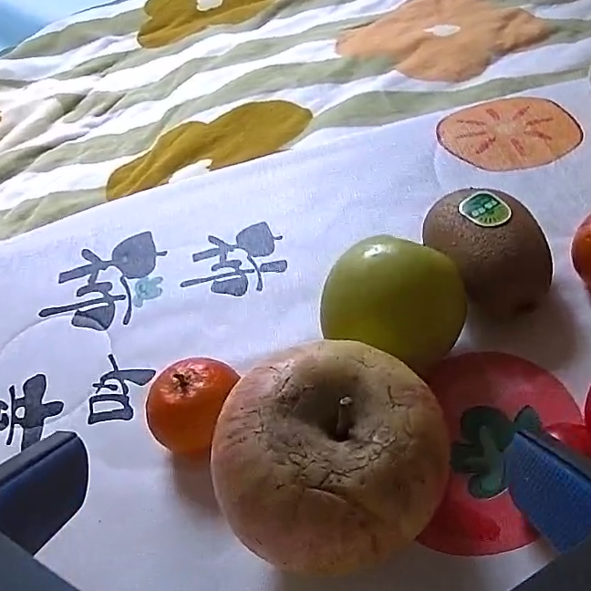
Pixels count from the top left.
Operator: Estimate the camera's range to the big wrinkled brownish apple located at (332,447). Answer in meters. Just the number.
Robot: 0.18
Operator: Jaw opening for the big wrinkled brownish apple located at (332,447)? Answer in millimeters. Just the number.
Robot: 67
